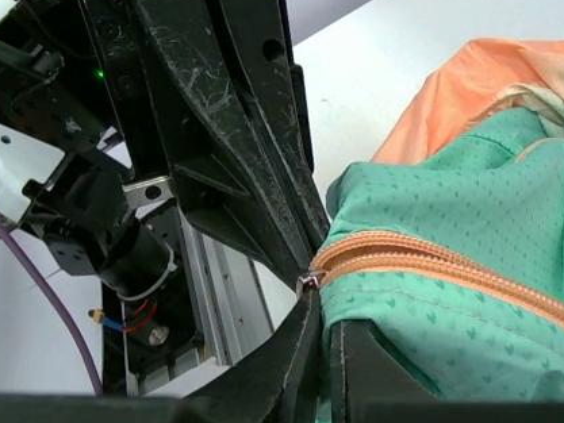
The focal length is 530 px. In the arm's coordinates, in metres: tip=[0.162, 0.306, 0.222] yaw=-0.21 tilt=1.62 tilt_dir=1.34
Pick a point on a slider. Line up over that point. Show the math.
Slider: at (313, 277)
Going straight down, the gripper lands at: (329, 307)
Gap right in the picture ≈ -0.001 m
Gap up in the picture ≈ 0.004 m
Picture right, in the arm's axes = (cos(yaw), sin(yaw)) = (cos(-0.21), sin(-0.21)) = (0.978, -0.208)
Picture up, in the arm's axes = (-sin(yaw), cos(yaw)) = (0.208, 0.978)
Move = gap right × picture right + gap up × picture up = -0.001 × (0.978, -0.208) + 0.004 × (0.208, 0.978) = (0.000, 0.004) m
Target = tip + move = (0.162, 0.306) + (0.000, 0.004) = (0.162, 0.310) m
Distance to move = √(0.000² + 0.004²) = 0.004 m
Lined up to begin with (within 0.02 m)? 0.004 < 0.02, so yes
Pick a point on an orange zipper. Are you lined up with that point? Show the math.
Orange zipper: at (486, 288)
Going straight down, the gripper lands at: (329, 307)
Gap right in the picture ≈ 0.044 m
Gap up in the picture ≈ -0.004 m
Picture right, in the arm's axes = (cos(yaw), sin(yaw)) = (cos(-0.21), sin(-0.21)) = (0.978, -0.208)
Picture up, in the arm's axes = (-sin(yaw), cos(yaw)) = (0.208, 0.978)
Move = gap right × picture right + gap up × picture up = 0.044 × (0.978, -0.208) + (-0.004) × (0.208, 0.978) = (0.042, -0.013) m
Target = tip + move = (0.162, 0.306) + (0.042, -0.013) = (0.204, 0.293) m
Distance to move = √(0.042² + (-0.013)²) = 0.044 m
Lined up (within 0.02 m)? 0.044 ≥ 0.02, so no
